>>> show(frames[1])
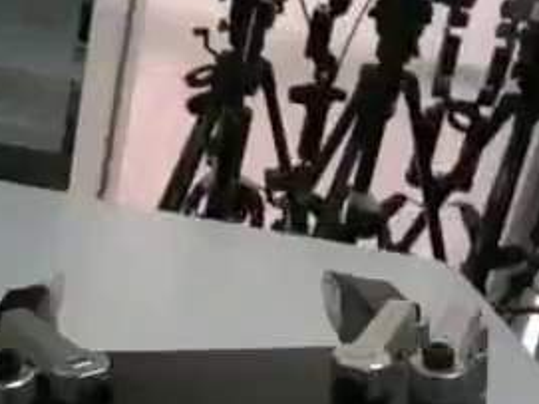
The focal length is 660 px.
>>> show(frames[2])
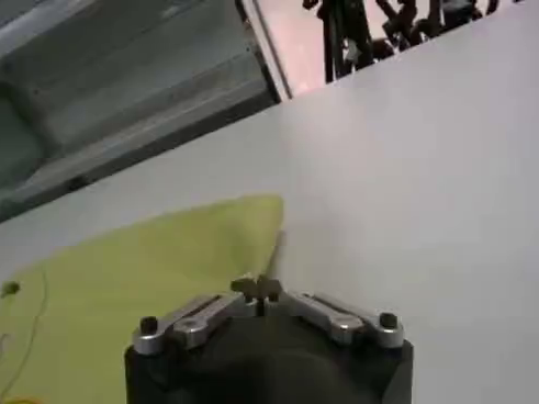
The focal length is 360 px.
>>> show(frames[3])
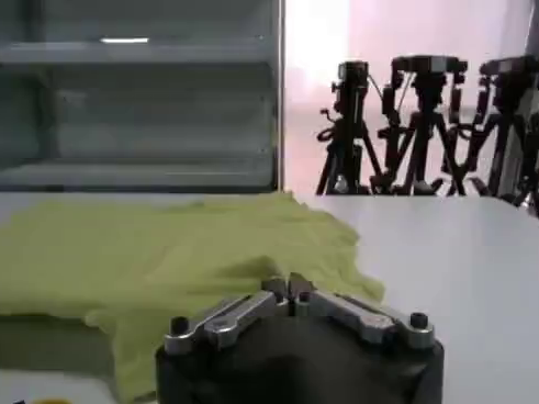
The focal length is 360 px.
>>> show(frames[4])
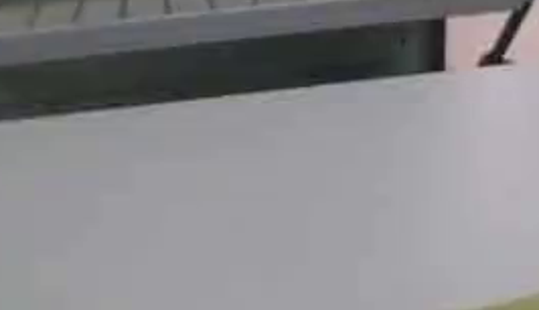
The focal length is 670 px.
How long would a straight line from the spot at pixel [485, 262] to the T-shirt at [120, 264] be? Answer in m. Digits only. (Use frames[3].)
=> 0.41
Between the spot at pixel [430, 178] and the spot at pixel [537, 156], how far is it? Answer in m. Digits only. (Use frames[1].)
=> 0.20
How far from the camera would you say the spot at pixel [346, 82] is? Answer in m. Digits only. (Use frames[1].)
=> 1.24
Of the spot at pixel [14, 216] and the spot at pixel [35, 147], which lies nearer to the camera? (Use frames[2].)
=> spot at pixel [14, 216]
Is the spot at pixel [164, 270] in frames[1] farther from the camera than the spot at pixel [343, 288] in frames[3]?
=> Yes.
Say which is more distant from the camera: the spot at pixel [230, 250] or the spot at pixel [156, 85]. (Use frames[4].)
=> spot at pixel [156, 85]
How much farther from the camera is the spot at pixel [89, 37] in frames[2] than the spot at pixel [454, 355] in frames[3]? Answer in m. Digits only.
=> 0.95
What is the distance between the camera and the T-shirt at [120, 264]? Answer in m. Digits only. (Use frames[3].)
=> 0.41
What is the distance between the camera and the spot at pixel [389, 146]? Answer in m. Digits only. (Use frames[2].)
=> 0.33
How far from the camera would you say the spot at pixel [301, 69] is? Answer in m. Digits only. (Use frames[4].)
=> 1.26
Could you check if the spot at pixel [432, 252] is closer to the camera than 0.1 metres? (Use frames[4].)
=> No.
